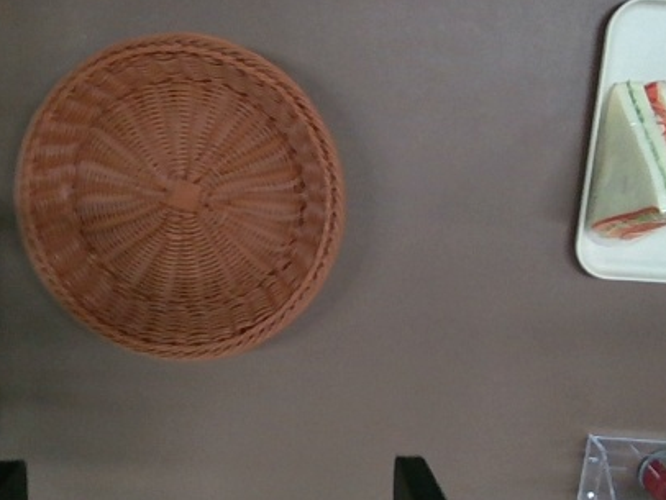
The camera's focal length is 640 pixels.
<question>When carrying the sandwich at x=648, y=186 past obstacles, does the arm need more clearance than with the reddish-brown wicker basket at x=182, y=186?
A) no
B) yes</question>
<answer>A)</answer>
<question>The left gripper takes the reddish-brown wicker basket at x=182, y=186 and the right gripper takes the sandwich at x=648, y=186, both held across their width. Which gripper is opened further, right arm or left arm?
A) left arm
B) right arm</question>
<answer>A)</answer>
